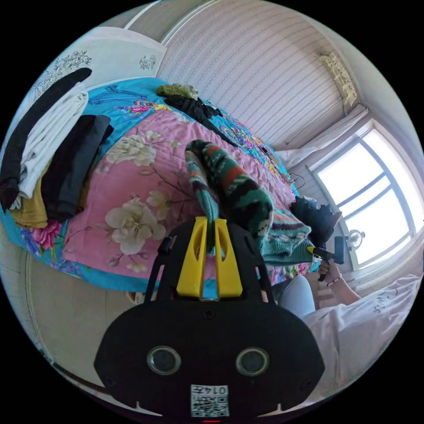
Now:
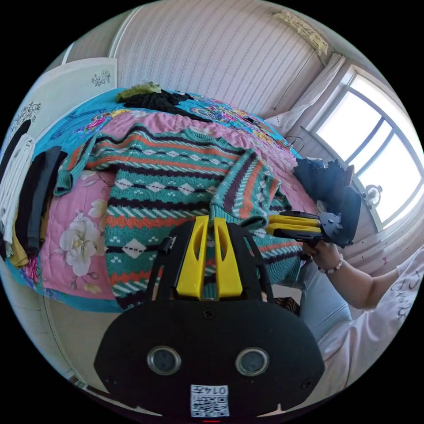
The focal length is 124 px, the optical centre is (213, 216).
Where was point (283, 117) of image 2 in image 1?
[292, 153]
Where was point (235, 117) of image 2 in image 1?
[253, 144]
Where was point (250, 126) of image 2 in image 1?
[263, 156]
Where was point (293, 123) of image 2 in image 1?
[300, 161]
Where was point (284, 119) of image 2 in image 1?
[292, 155]
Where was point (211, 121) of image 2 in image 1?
[236, 146]
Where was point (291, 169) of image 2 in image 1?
[288, 204]
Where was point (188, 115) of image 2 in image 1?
[219, 134]
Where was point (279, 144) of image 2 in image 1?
[283, 178]
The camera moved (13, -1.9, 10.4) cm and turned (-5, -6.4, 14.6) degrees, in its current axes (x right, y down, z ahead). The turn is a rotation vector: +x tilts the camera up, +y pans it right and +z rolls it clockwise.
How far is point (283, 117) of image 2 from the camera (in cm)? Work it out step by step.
In image 1: (292, 153)
Lens distortion: too large to triangulate
Estimated depth ≈ 150.2 cm
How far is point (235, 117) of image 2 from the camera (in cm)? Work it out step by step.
In image 1: (253, 144)
Lens distortion: too large to triangulate
Estimated depth ≈ 102.9 cm
